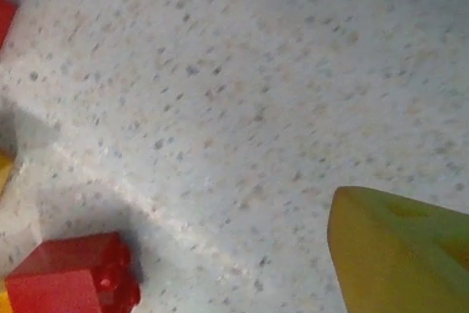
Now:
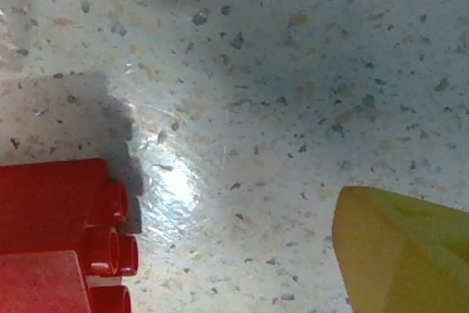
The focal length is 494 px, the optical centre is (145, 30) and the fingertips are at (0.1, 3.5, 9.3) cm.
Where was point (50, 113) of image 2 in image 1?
[86, 205]
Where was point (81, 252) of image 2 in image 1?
[93, 273]
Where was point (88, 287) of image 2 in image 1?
[98, 296]
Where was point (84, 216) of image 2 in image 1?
[98, 255]
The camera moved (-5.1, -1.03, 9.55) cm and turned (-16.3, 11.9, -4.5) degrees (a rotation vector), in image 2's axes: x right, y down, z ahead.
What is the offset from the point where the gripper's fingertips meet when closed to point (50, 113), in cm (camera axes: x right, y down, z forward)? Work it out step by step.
Match in image 1: (86, 205)
Lens distortion: small
With the camera's turn undone = (86, 205) rotated by (16.3, -11.9, 4.5) degrees = (-25, 53)
Parallax in x = -25 - 50 = -75 px
Pixels from centre = -25 - 145 = -170 px
Depth = (focal length * move right - pixels from centre * move ahead) / parallax = (494 * (-5.1) - (-170) * 9.55) / (-75) = (-2519.4 - (-1623.5)) / (-75) = -895.9 / (-75) = 11.9 cm
Right of the camera = (x - centre x) * depth / focal length = (50 - 145) * 11.9 / 494 = -2.3 cm
Down from the camera = (y - centre y) * depth / focal length = (113 - 30) * 11.9 / 494 = 2.0 cm
From the fingertips = (right, down, depth) - fingertips = (-2.3, 2.0, 11.9) - (0.1, 3.5, 9.3) = (-2.4, -1.5, 2.6) cm
If I closed now, would that point be between the fingertips? no
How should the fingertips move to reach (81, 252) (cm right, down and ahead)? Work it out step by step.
Match in image 1: (93, 273)
Lens distortion: small
With the camera's turn undone = (93, 273) rotated by (16.3, -11.9, 4.5) degrees = (-18, 114)
Parallax in y = 114 - 252 = -138 px
Pixels from centre = 114 - 30 = 84 px
Depth = (focal length * move down - pixels from centre * move ahead) / parallax = (494 * (-1.03) - 84 * 9.55) / (-138) = (-508.82 - 802.2) / (-138) = -1311.02 / (-138) = 9.5 cm
Right of the camera = (x - centre x) * depth / focal length = (81 - 145) * 9.5 / 494 = -1.2 cm
Down from the camera = (y - centre y) * depth / focal length = (252 - 30) * 9.5 / 494 = 4.3 cm
From the fingertips = (right, down, depth) - fingertips = (-1.2, 4.3, 9.5) - (0.1, 3.5, 9.3) = (-1.3, 0.8, 0.2) cm
If I closed now, would that point be between the fingertips? yes
